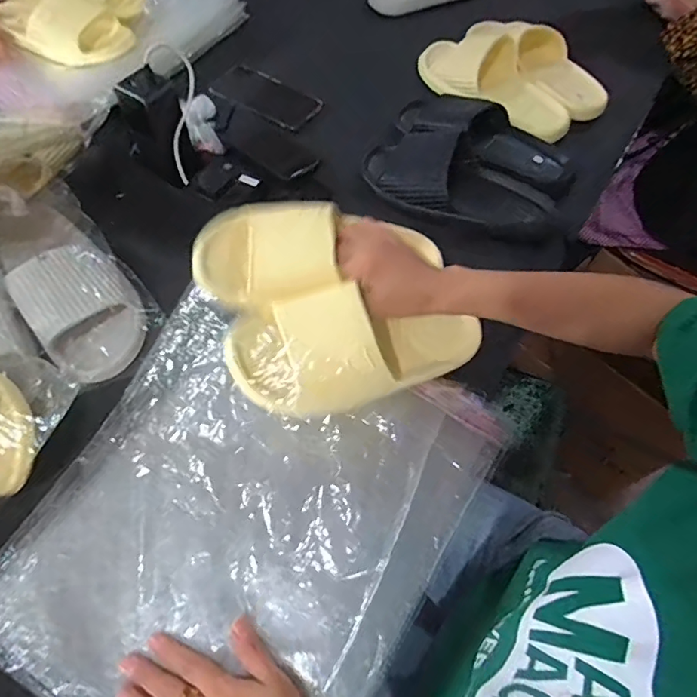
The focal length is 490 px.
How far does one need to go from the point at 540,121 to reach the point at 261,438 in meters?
0.606

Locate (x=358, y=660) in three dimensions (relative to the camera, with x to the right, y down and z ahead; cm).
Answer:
(0.8, 25.0, 39.5)

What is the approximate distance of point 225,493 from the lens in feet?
1.459

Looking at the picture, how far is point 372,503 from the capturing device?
444mm

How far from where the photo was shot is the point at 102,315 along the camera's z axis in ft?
1.699

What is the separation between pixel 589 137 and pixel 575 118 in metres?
0.035

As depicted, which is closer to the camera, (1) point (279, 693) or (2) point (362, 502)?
(1) point (279, 693)

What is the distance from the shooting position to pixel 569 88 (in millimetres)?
753

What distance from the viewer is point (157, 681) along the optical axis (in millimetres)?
376

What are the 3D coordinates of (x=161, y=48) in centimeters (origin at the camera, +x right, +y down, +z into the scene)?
(-20.8, -33.3, 54.8)

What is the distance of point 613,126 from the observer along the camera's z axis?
0.767 metres

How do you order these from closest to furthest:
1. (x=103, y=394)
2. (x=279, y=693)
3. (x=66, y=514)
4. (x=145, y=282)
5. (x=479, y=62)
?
(x=279, y=693)
(x=66, y=514)
(x=103, y=394)
(x=145, y=282)
(x=479, y=62)

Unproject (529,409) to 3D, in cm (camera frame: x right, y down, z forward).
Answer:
(39.1, 13.1, 106.3)

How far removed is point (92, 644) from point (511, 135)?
76.1 cm

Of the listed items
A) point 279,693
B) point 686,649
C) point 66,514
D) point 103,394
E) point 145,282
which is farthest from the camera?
point 145,282

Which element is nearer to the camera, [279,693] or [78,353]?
[279,693]

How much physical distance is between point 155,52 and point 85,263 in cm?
24.9

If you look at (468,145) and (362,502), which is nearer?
(362,502)

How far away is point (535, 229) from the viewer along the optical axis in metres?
0.632

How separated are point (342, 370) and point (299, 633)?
218 millimetres

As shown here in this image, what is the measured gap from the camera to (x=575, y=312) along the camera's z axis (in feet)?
1.437

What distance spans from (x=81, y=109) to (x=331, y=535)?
625mm

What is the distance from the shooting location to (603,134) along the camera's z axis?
75.7 centimetres
